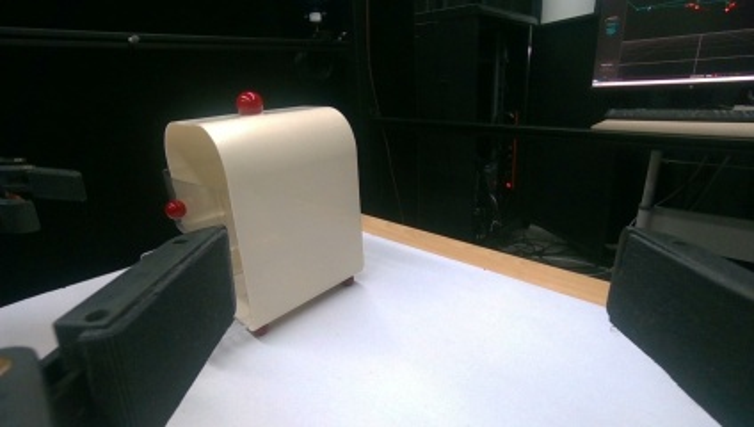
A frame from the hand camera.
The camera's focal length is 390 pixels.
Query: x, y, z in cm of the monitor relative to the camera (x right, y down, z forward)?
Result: 100.9, -58.3, 130.0
